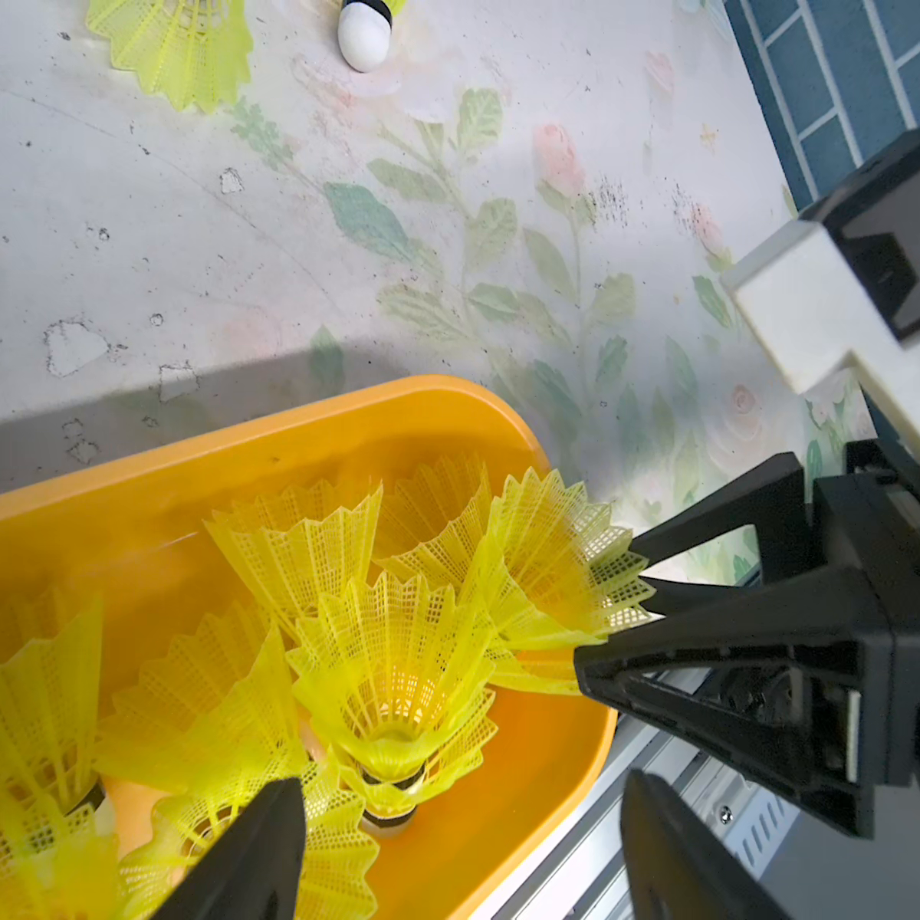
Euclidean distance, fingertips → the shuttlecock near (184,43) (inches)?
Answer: Approximately 11.7 inches
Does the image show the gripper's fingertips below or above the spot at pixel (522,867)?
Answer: Above
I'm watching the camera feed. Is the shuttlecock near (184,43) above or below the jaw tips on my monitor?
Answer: Above
